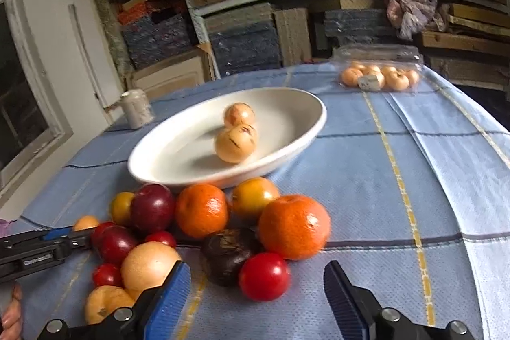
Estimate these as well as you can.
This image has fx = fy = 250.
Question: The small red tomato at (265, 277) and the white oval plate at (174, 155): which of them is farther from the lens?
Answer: It would be the white oval plate.

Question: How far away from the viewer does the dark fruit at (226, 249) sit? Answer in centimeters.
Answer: 16.9 centimeters, roughly.

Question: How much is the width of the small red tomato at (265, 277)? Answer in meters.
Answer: Around 0.031 meters across.

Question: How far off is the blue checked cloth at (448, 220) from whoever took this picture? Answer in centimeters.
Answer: It's 15.6 centimeters away.

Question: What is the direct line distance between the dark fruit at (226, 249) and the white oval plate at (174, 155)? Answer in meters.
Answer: Roughly 0.213 meters in a straight line.

